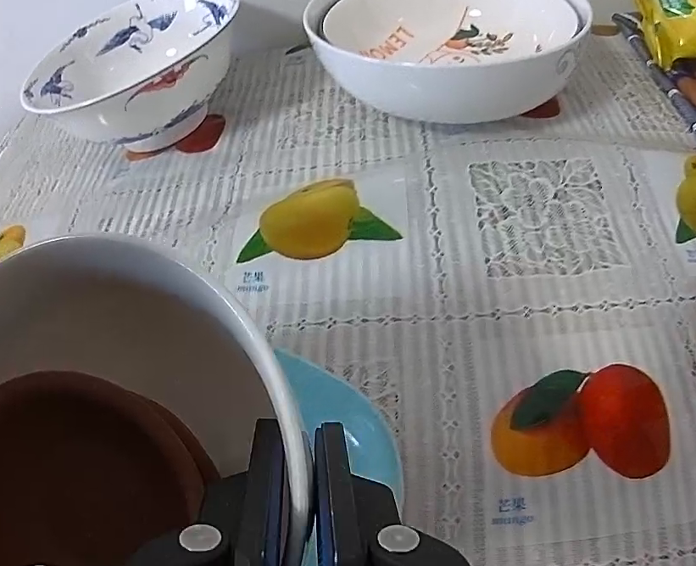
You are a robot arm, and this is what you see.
A straight line from the surface at (25, 128) to the surface at (26, 266) would be 435 mm long.
When the surface at (175, 437) and the surface at (353, 147) are compared by distance to the camera, the closer is the surface at (175, 437).
The direct distance between the surface at (19, 513) and the surface at (570, 17) works out to 387 mm.
The range from the camera to the surface at (570, 17) is 300 mm.
As the crow flies, the surface at (175, 437) to the surface at (405, 478) is 123 mm.
